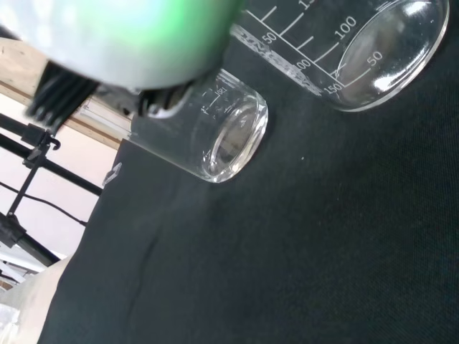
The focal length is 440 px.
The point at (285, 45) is five centimetres above the table.
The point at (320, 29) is four centimetres above the table.
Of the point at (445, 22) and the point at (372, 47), the point at (372, 47) is higher.
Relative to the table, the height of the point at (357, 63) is two centimetres.
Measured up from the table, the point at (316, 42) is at four centimetres.
